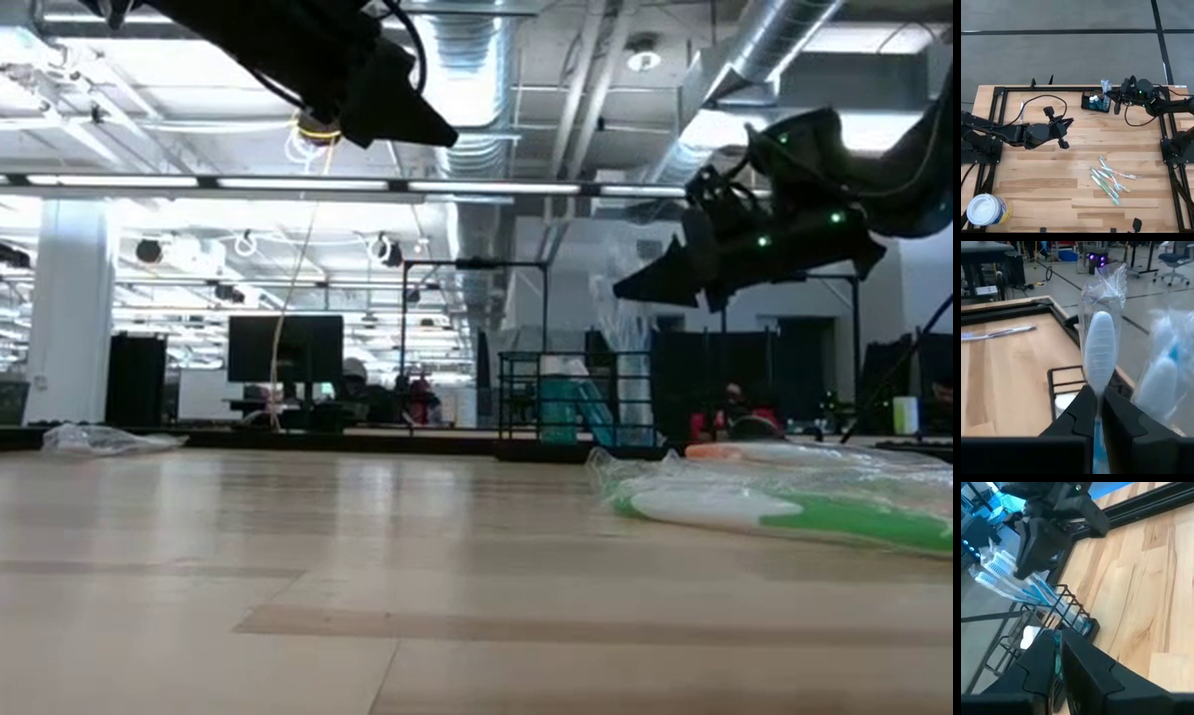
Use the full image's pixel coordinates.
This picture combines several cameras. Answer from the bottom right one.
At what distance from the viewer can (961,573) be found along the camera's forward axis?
3.669 metres

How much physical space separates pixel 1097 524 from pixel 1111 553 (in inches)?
10.56

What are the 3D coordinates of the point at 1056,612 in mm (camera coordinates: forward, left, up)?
(385, 31, -21)

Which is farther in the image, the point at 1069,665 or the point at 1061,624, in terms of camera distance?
the point at 1061,624

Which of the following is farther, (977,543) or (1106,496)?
(977,543)

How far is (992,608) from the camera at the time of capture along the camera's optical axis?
8.190 feet

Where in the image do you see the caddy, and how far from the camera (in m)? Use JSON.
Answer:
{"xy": [1059, 608], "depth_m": 0.377}

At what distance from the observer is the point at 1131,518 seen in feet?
1.933

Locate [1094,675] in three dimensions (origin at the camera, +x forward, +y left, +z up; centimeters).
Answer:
(6.8, -0.4, -2.0)

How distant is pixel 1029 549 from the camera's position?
32.1 centimetres

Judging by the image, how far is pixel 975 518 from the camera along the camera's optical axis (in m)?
3.355

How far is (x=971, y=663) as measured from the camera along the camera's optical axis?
2068 mm

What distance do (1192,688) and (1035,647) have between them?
0.890ft

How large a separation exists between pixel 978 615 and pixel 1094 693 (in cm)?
268.6

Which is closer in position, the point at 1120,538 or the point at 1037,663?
the point at 1037,663

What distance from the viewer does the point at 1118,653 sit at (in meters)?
0.381

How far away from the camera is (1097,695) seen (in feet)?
0.213

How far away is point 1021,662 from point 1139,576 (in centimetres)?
41.6
